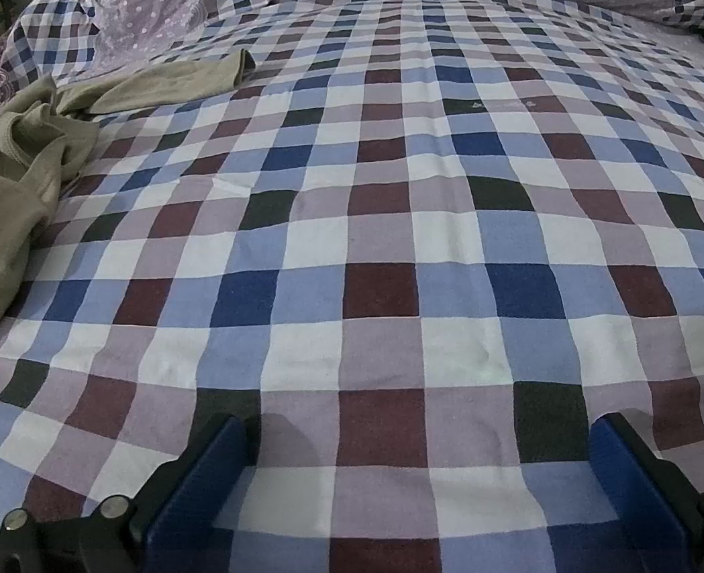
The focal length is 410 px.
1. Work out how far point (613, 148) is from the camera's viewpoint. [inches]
7.3 in
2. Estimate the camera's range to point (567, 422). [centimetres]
9.8 cm
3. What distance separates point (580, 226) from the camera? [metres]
0.148 m
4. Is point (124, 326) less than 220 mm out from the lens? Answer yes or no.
yes
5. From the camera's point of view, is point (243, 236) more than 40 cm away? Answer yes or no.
no
